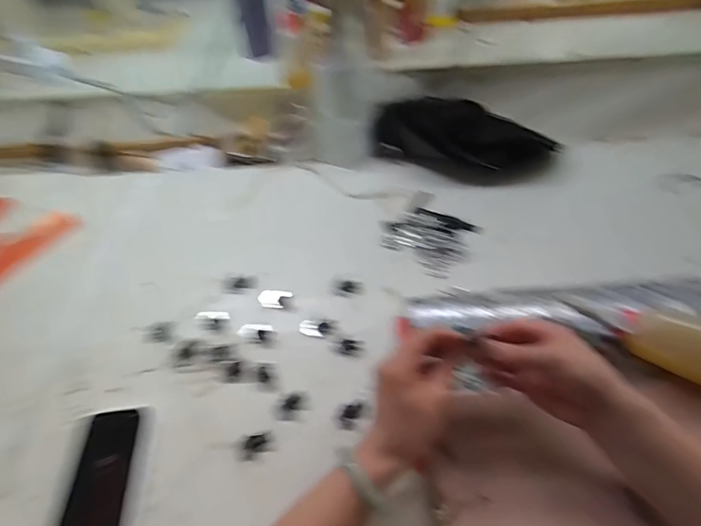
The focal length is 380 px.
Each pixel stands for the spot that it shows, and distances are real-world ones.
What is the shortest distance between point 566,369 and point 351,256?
12.75 inches

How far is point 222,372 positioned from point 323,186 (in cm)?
35.9

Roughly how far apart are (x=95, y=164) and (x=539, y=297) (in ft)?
2.730

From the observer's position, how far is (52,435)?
42.6 cm

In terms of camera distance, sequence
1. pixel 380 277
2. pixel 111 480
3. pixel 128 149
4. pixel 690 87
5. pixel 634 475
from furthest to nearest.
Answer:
pixel 128 149
pixel 690 87
pixel 380 277
pixel 111 480
pixel 634 475

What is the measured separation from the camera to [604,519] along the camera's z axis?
0.342 m

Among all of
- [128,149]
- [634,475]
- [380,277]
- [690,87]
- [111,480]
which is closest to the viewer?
[634,475]

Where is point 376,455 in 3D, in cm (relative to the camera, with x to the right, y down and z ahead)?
(2.2, 16.3, 32.5)

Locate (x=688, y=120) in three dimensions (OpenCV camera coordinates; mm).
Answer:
(541, -228, 609)

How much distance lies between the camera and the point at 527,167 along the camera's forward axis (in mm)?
801

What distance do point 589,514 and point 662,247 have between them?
0.779 m

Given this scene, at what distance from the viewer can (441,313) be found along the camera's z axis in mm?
476

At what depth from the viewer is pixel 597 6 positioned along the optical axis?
897 millimetres

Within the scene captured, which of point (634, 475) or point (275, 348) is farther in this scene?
point (275, 348)

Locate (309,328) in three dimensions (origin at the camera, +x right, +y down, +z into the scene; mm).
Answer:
(-53, 86, 499)

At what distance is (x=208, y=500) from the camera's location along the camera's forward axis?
1.272 ft

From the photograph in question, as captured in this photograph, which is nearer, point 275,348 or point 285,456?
point 285,456

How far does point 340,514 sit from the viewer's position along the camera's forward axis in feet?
1.003

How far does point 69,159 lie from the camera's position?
77.4cm

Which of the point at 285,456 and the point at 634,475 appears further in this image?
the point at 285,456

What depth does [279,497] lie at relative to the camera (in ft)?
1.272

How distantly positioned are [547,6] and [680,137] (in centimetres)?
55.4

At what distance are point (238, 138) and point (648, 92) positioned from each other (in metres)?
0.821
